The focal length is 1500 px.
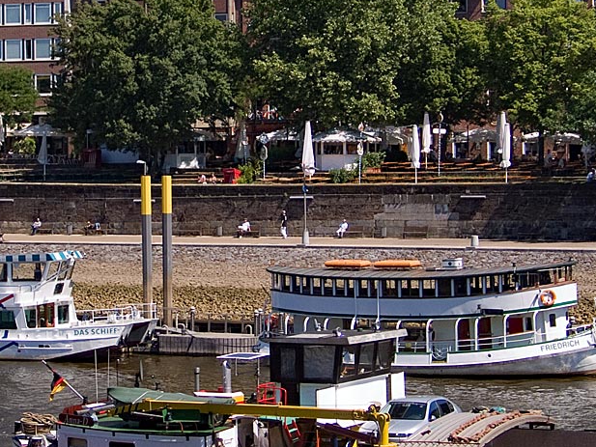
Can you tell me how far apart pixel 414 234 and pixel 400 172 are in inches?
300

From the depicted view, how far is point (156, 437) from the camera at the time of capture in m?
29.9

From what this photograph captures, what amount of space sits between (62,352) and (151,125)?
28.5 m

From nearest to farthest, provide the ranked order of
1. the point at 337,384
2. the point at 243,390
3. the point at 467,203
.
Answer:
the point at 337,384, the point at 243,390, the point at 467,203

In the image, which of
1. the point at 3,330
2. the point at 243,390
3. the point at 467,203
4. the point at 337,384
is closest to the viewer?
the point at 337,384

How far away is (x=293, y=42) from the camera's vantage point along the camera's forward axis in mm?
77473

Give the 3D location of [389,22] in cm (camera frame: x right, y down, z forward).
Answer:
(476, -1044, 7832)

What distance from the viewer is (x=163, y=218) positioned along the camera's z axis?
2195 inches

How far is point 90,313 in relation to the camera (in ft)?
174

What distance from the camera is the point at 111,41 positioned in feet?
256

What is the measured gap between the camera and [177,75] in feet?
256

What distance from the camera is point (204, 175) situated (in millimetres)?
78016

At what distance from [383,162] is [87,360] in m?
30.4

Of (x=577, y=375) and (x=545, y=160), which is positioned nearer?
(x=577, y=375)

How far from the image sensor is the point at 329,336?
3155 cm

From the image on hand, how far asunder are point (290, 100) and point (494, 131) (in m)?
10.8

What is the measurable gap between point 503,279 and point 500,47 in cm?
3176

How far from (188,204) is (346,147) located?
419 inches

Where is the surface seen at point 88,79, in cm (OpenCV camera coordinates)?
(-1107, -761, 7879)

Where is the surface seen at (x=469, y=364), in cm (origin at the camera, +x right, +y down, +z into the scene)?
(531, 436, 4691)

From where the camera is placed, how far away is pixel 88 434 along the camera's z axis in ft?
101

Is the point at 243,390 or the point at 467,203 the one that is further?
the point at 467,203

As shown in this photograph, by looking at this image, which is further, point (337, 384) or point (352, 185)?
point (352, 185)
